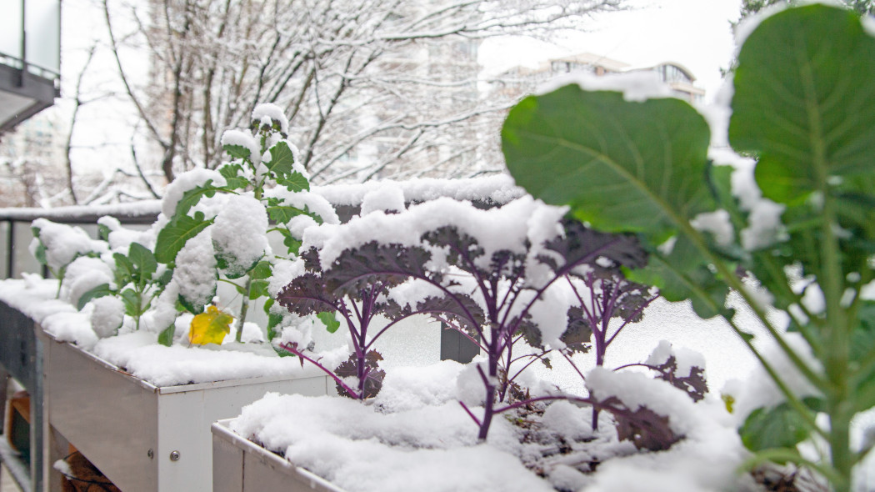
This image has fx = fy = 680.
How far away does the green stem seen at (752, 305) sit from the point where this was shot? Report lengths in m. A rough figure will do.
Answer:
0.49 metres
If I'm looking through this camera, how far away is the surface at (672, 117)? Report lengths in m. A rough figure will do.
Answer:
0.46 metres
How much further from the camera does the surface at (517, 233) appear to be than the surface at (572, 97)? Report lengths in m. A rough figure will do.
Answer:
0.18 metres
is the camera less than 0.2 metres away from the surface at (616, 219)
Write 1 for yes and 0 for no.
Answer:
0
